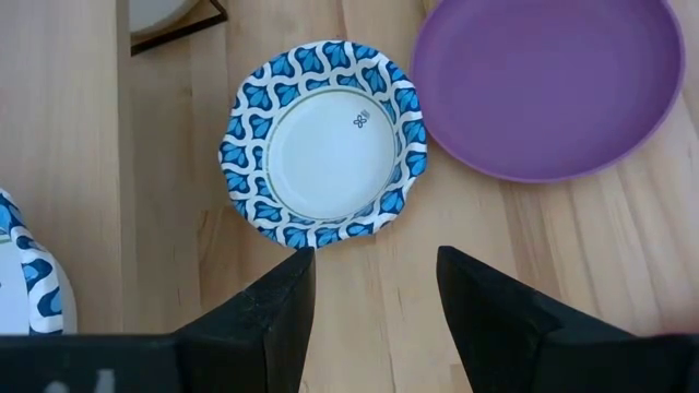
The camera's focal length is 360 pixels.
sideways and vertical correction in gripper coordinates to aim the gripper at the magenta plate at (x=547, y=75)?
The in-plane displacement from the gripper axis to the magenta plate at (x=547, y=75) amounts to 15.7 cm to the right and 4.9 cm up.
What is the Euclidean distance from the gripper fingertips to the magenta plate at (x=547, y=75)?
Distance from the claw tips to the magenta plate is estimated at 27.2 cm.
